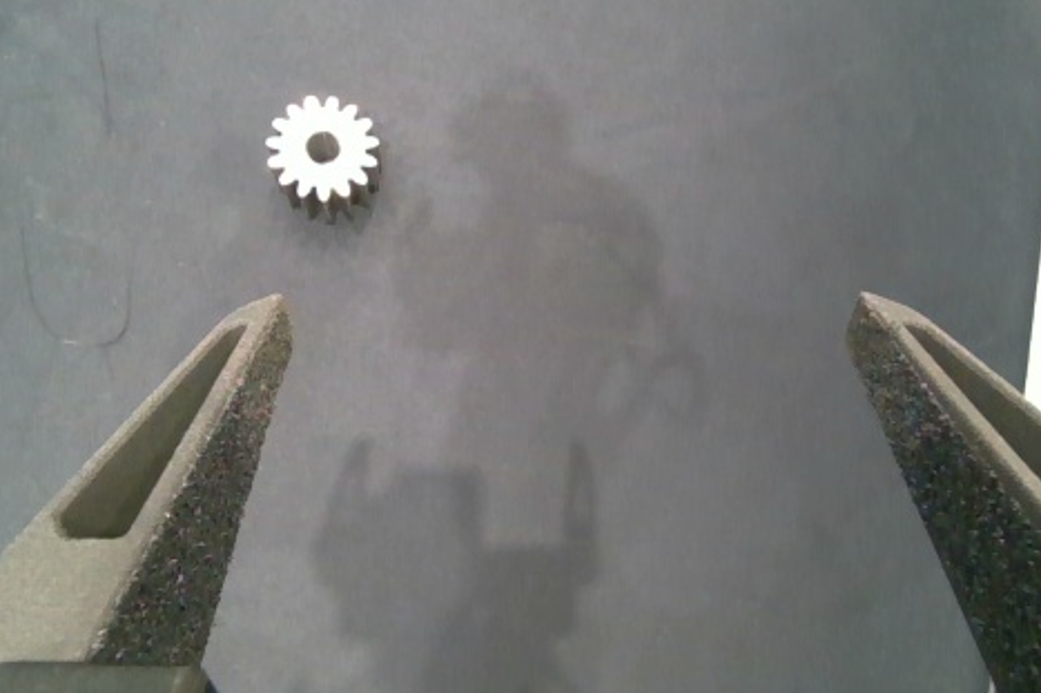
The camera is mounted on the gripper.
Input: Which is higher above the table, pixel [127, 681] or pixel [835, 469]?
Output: pixel [127, 681]
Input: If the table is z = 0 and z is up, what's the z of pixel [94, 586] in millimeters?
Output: 274
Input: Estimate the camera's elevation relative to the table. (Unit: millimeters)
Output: 352
